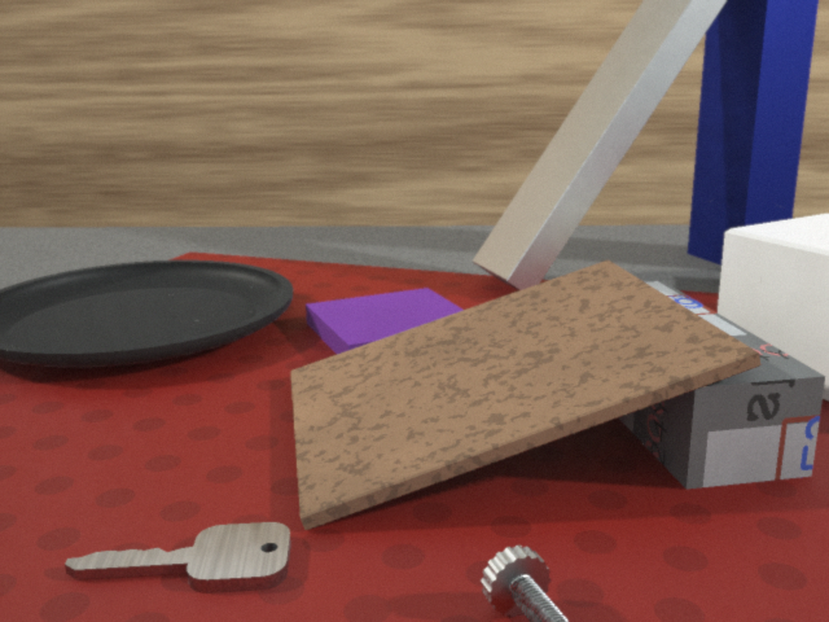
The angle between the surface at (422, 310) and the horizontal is 0°.
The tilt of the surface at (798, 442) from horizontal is 90°.
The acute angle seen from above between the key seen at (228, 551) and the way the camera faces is 86°.
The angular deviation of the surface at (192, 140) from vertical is 0°.
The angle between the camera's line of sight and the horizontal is 17°.
